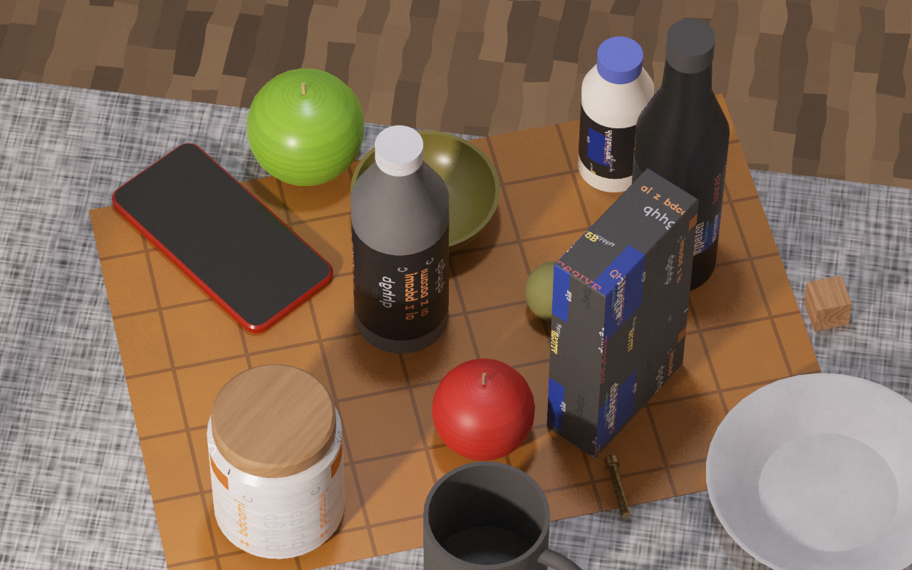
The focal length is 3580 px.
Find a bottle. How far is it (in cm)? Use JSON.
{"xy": [688, 135], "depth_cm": 225.7}
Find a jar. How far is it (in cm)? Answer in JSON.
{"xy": [276, 462], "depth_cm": 217.6}
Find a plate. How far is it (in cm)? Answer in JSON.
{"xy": [816, 474], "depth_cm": 229.5}
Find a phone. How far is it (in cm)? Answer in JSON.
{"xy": [222, 237], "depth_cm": 239.8}
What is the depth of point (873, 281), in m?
2.390
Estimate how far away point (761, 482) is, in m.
2.292
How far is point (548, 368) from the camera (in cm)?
234.7
